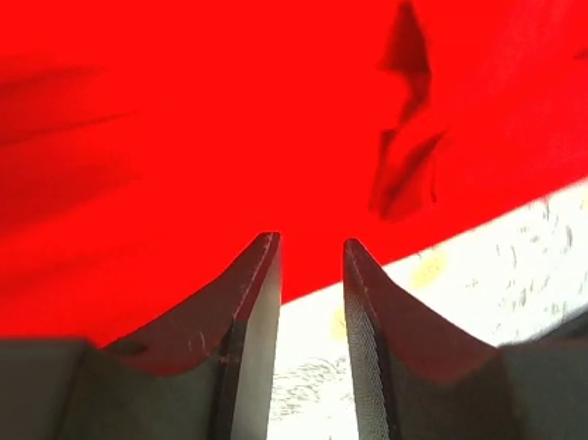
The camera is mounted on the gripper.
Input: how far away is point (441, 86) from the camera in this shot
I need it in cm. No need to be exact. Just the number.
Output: 20
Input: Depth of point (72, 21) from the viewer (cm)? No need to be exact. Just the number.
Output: 14
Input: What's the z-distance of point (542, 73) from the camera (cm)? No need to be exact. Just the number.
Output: 23
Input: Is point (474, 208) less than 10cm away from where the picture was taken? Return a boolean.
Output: False
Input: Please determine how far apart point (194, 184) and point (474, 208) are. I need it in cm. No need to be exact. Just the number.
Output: 14
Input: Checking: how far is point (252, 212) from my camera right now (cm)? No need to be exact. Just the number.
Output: 20
